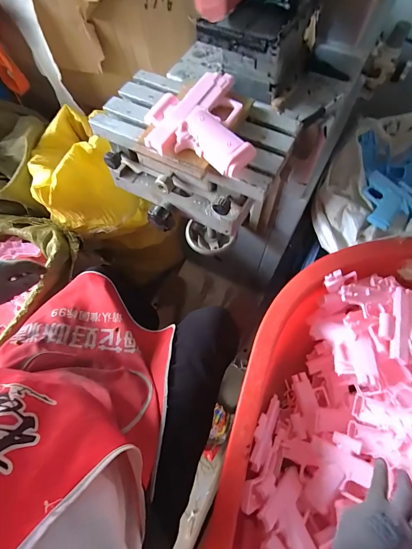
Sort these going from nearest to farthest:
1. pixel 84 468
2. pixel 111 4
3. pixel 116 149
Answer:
pixel 84 468
pixel 116 149
pixel 111 4

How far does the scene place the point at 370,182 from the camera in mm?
645

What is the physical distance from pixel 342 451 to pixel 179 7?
907 mm

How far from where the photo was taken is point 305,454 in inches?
21.44

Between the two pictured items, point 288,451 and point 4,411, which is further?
point 288,451

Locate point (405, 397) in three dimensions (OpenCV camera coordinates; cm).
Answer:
(32.9, 20.3, 48.9)

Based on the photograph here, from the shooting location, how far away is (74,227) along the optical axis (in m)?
0.750

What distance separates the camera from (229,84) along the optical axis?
356mm

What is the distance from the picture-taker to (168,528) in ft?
1.460

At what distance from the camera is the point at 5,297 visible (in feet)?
1.570

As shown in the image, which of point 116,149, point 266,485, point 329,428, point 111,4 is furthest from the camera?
point 111,4

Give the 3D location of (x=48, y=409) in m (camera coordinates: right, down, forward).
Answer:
(-0.139, 0.119, 0.261)

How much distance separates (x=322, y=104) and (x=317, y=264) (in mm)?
267

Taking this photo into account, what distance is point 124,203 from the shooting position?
2.323ft

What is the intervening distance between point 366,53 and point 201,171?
0.457 meters

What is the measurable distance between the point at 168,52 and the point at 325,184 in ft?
1.636

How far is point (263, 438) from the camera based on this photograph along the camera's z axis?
20.63 inches

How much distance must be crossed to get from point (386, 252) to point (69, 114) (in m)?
0.815

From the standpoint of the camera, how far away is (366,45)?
517 mm

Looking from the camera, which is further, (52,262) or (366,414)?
(52,262)

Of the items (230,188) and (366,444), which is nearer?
(230,188)

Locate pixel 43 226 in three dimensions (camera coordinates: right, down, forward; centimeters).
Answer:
(-40.3, -11.9, 73.6)

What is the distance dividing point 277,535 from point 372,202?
0.636 meters
